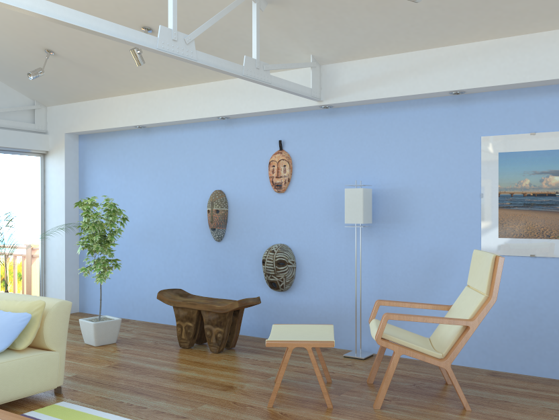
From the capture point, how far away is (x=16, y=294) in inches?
174

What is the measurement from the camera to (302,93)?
16.5 feet

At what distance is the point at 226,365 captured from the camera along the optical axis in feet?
15.9

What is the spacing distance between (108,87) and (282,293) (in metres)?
3.00

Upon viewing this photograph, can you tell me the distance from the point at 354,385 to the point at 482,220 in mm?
1641

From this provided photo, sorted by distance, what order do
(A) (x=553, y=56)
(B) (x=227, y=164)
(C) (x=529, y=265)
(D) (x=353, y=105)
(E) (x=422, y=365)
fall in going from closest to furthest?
(A) (x=553, y=56) → (C) (x=529, y=265) → (E) (x=422, y=365) → (D) (x=353, y=105) → (B) (x=227, y=164)

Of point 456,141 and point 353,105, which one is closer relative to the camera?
point 456,141

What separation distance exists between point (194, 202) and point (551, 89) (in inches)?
144

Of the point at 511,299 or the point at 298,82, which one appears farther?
the point at 298,82

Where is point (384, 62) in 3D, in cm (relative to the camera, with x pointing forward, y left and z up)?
(495, -87, 123)

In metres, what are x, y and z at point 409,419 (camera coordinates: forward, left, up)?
(3.57, -0.79, -1.27)

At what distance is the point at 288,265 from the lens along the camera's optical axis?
18.4ft

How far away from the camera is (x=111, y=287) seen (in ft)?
23.5

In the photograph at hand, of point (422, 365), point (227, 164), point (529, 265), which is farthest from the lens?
point (227, 164)

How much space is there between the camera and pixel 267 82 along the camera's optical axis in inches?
182

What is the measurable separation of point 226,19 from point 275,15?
453 millimetres

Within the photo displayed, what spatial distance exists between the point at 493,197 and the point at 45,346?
3.45m

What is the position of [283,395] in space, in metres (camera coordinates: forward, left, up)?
(4.07, -0.03, -1.27)

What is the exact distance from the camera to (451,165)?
190 inches

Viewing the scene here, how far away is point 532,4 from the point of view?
13.1ft

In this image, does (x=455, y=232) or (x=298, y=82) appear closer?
(x=455, y=232)

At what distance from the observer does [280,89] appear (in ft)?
15.6

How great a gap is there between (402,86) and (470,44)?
616 mm
